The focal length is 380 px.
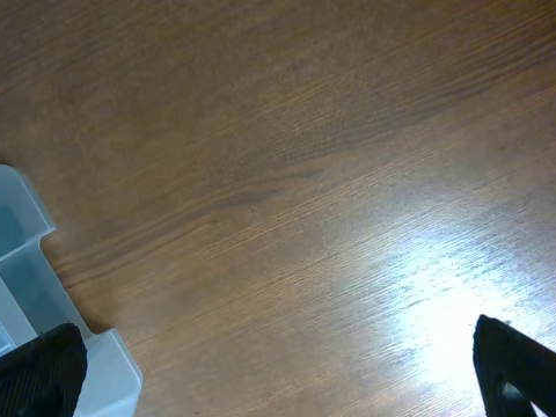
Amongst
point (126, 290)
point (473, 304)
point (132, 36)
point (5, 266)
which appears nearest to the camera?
point (5, 266)

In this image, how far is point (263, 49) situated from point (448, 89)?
0.539ft

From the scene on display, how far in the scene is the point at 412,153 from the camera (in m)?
0.336

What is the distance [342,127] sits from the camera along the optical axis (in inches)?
12.92

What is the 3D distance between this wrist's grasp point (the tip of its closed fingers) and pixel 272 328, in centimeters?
26.5

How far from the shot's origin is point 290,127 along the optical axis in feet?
1.065

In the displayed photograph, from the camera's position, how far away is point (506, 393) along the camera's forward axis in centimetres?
8.2

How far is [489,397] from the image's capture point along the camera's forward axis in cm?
8.8

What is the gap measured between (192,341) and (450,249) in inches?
9.90

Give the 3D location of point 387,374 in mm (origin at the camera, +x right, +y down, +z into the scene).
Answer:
(105, 160, 364)

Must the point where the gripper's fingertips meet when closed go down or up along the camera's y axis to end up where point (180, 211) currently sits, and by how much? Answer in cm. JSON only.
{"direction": "up", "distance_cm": 3.2}

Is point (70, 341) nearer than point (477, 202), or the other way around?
point (70, 341)

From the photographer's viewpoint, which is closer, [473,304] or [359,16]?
[359,16]

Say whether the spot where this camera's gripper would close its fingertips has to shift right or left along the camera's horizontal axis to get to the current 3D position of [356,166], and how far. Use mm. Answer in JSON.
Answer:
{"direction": "right", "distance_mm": 72}

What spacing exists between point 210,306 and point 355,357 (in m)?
0.146

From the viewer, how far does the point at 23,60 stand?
30.0cm

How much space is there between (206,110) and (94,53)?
0.103 meters

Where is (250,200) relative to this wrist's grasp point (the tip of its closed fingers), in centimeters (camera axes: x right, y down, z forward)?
(-2.0, -4.1, 23.6)

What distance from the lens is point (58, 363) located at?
0.271 ft

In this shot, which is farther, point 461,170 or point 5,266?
point 461,170

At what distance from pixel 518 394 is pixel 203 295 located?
288 mm

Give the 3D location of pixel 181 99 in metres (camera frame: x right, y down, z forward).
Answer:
(-0.082, -0.092, 0.314)

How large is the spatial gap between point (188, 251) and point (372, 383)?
0.712 ft

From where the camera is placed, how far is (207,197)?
0.327m

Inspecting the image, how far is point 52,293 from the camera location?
31.4 cm

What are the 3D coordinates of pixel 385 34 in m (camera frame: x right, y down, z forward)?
(0.090, -0.148, 0.320)

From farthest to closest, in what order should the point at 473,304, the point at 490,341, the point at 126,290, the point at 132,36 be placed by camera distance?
the point at 473,304 > the point at 126,290 > the point at 132,36 > the point at 490,341
